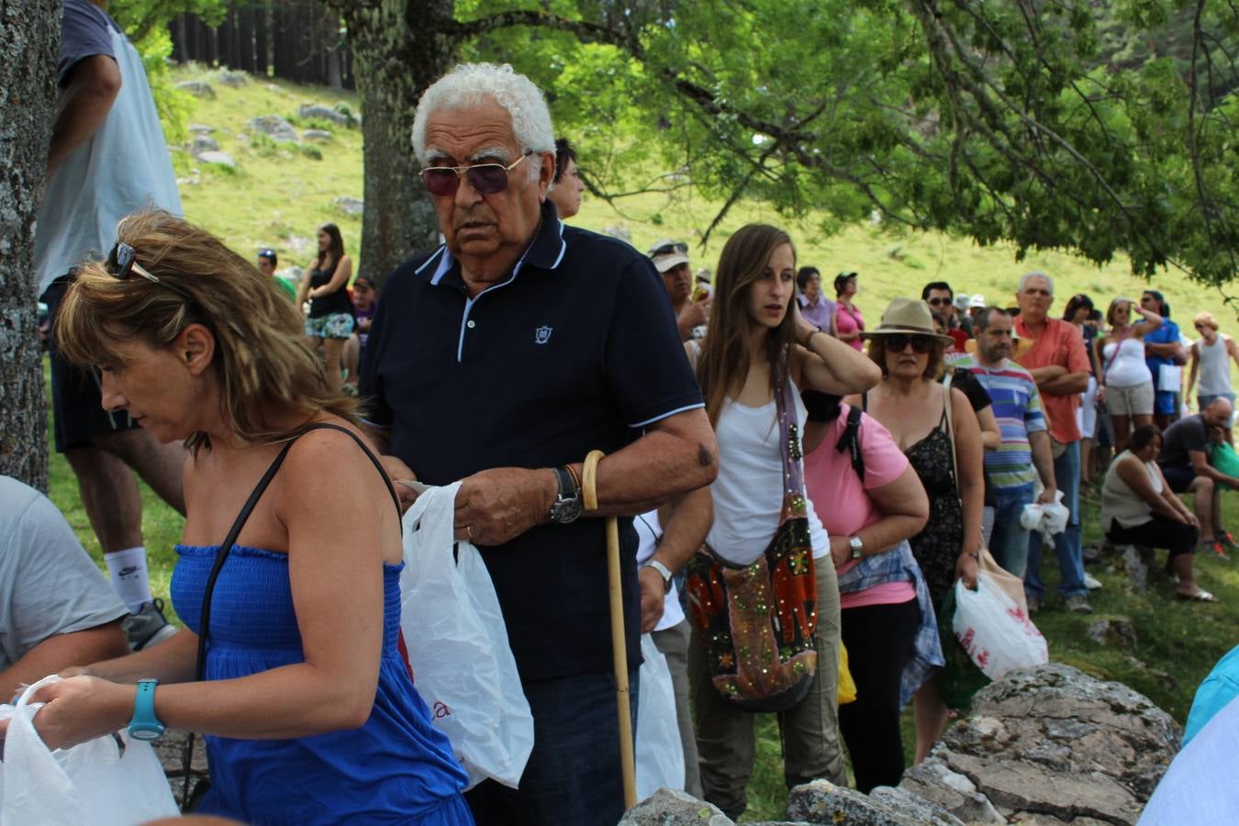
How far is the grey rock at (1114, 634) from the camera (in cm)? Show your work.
Endpoints: (1086, 632), (1136, 632)
True size ≈ 32.5 cm
Size in pixels = 1136 - 1086 = 50 px
Focal length ≈ 1150 px
Distance from the camera = focal length × true size / size in pixels = 1150 × 32.5 / 50 = 747.5 cm
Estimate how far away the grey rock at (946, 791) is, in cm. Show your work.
Endpoints: (910, 768), (1007, 825)
True size ≈ 30.0 cm
Size in pixels = √((1007 - 910)² + (825 - 768)²) = 113 px
Distance from the camera = focal length × true size / size in pixels = 1150 × 30.0 / 113 = 305.3 cm
